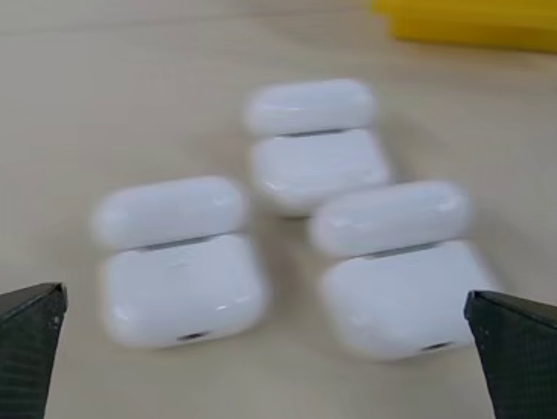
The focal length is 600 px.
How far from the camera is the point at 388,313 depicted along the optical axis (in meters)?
0.194

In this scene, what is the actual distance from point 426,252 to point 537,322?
0.442 ft

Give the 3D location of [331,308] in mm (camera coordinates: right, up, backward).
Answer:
(17, -33, -198)

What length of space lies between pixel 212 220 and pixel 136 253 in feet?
0.092

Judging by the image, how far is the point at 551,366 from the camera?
79mm

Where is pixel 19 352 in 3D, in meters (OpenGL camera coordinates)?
(-0.034, -0.019, -0.075)

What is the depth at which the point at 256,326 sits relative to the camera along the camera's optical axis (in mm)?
192

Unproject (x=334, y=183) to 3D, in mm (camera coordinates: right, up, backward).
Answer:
(20, 9, -229)

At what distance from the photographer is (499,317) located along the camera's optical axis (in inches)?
3.55

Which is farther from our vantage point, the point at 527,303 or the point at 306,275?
the point at 306,275

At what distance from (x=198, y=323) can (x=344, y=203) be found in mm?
67

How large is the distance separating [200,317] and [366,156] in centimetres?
9.2

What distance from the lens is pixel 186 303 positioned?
0.611ft

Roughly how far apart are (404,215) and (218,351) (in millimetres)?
81

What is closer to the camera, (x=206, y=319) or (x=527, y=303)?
(x=527, y=303)

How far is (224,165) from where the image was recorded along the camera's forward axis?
255mm

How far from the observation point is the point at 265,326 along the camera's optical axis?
0.192 m

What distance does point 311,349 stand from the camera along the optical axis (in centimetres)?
18.5

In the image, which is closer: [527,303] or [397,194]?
[527,303]

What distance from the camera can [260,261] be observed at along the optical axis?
0.707ft
